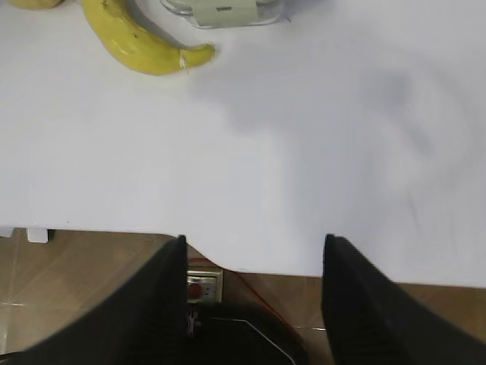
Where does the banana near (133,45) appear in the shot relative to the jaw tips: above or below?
The banana near (133,45) appears above the jaw tips in the shot.

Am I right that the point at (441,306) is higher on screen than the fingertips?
No.

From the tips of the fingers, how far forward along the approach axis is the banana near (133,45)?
Around 8.9 inches to go.

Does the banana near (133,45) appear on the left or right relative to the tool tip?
Should be left.

